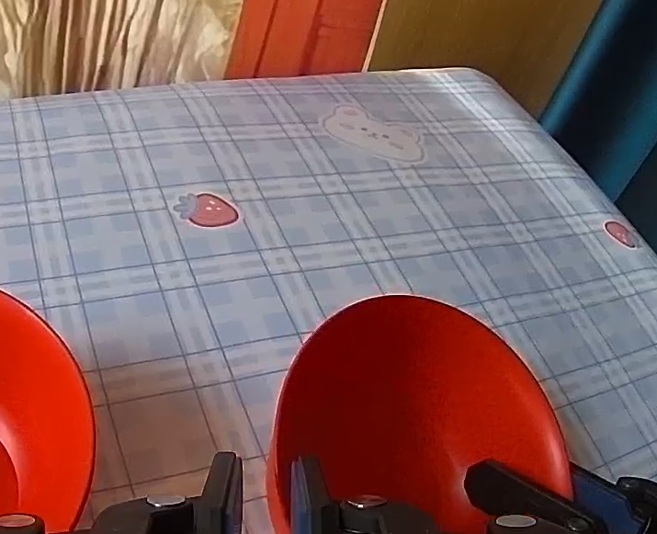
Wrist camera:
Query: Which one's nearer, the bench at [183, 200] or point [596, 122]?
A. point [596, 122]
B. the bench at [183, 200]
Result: B
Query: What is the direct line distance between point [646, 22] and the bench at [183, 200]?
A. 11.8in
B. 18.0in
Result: B
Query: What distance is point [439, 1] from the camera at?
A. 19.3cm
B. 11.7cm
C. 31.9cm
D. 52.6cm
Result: D
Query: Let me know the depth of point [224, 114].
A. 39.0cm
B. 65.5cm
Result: A
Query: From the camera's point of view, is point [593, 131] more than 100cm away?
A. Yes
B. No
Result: B
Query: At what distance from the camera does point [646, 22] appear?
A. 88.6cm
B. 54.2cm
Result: B
